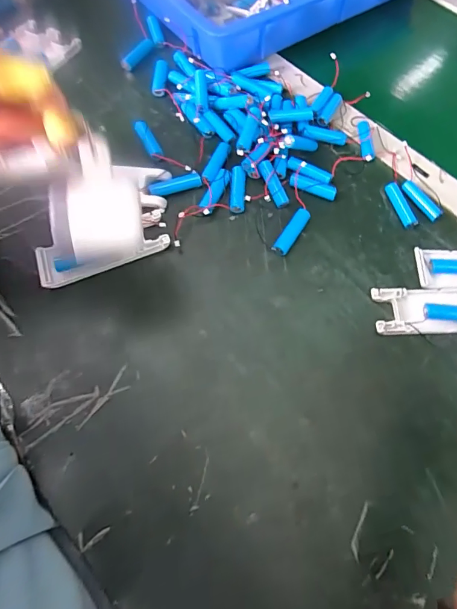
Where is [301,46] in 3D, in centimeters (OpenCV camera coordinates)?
(9.5, -35.2, 47.8)

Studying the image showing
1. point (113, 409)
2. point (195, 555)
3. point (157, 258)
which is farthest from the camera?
point (157, 258)

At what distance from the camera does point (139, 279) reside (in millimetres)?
387

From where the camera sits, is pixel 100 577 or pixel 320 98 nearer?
pixel 100 577

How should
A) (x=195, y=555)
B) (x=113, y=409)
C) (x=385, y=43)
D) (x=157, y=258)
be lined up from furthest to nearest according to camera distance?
1. (x=385, y=43)
2. (x=157, y=258)
3. (x=113, y=409)
4. (x=195, y=555)

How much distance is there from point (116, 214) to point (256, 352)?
0.158 m

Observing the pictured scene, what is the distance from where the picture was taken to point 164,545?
1.064 ft

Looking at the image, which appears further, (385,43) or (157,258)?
(385,43)

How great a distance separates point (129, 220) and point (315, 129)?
24.0cm

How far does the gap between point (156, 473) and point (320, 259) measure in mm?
209

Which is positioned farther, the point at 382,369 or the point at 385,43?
the point at 385,43

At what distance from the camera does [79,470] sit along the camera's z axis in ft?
1.125

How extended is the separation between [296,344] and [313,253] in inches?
3.51

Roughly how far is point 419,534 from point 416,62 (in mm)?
655

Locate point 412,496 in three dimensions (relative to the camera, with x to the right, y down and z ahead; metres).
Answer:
(0.137, 0.134, 0.319)

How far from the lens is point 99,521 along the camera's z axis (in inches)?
13.05

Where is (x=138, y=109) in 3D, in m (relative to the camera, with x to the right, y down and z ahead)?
(-0.103, -0.226, 0.449)

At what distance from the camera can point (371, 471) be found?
325 millimetres

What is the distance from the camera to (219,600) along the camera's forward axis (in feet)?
1.022

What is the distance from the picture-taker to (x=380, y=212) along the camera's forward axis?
1.285ft

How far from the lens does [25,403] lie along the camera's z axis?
1.174ft

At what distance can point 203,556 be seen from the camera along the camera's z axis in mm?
321

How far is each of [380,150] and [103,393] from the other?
351 mm
